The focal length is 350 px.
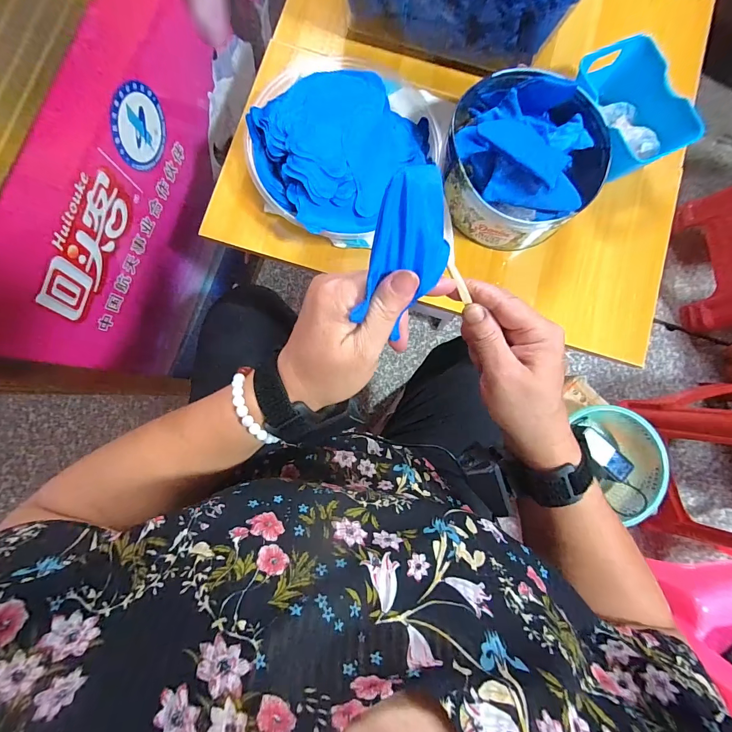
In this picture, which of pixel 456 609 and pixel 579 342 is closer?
pixel 456 609

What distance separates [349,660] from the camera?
171mm

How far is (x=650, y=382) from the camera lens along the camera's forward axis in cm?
94.8

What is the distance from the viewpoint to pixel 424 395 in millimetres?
519

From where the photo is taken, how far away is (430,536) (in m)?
0.230

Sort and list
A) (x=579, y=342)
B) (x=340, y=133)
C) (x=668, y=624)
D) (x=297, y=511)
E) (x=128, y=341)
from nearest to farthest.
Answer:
(x=297, y=511) < (x=668, y=624) < (x=340, y=133) < (x=579, y=342) < (x=128, y=341)

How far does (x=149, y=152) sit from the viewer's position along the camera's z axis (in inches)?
17.31

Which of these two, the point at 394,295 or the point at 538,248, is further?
the point at 538,248

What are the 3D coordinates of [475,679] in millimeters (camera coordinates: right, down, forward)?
(51, 145, 163)

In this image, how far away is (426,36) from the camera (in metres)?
0.454

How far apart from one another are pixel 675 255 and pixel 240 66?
3.805ft

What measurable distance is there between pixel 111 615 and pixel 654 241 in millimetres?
660

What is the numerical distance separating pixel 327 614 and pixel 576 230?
1.720ft

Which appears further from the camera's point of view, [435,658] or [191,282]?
[191,282]

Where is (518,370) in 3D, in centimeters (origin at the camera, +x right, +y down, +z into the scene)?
(10.6, 0.3, 24.5)

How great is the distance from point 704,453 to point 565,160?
0.973 m

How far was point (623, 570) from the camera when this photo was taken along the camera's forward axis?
0.285 m

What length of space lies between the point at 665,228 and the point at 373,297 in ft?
1.620

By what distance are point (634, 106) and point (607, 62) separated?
0.213 feet

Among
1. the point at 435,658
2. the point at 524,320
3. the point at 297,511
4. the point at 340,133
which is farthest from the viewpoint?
the point at 340,133

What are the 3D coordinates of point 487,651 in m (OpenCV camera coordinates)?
(0.064, 0.149, 0.184)

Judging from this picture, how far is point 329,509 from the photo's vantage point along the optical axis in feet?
0.755

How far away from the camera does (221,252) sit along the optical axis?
27.15 inches
